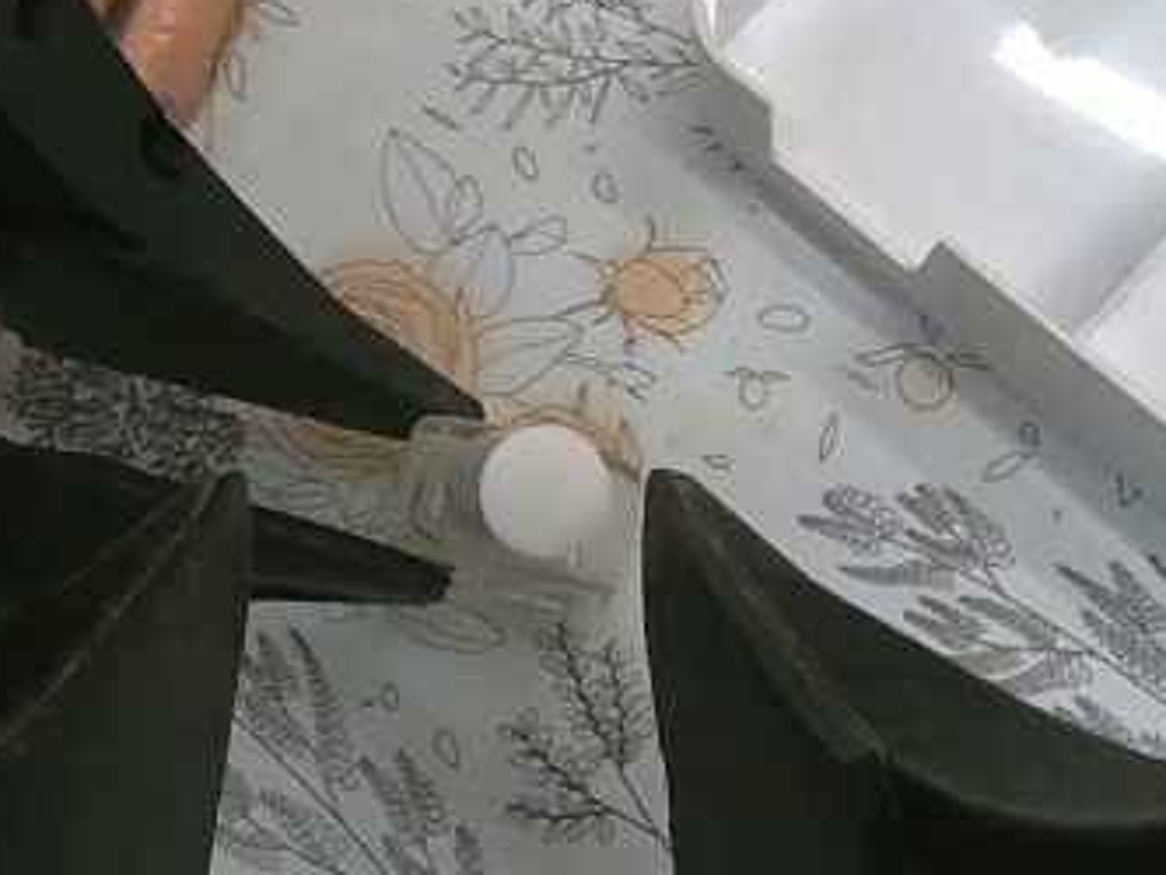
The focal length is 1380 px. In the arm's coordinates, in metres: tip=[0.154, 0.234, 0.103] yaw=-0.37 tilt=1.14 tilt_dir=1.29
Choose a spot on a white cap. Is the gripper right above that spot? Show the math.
White cap: at (544, 481)
Going straight down, the gripper lands at: (514, 550)
Offset right in the picture ≈ 0.008 m
Offset up in the picture ≈ 0.005 m
Picture right, in the arm's axes = (cos(yaw), sin(yaw)) = (cos(-0.37), sin(-0.37)) = (0.932, -0.362)
Picture up, in the arm's axes = (-sin(yaw), cos(yaw)) = (0.362, 0.932)
Move = offset right × picture right + offset up × picture up = 0.008 × (0.932, -0.362) + 0.005 × (0.362, 0.932) = (0.009, 0.002) m
New position = tip + move = (0.154, 0.234) + (0.009, 0.002) = (0.163, 0.236) m
Distance to move = √(0.009² + 0.002²) = 0.009 m
Lined up (within 0.02 m)? 0.009 < 0.02, so yes
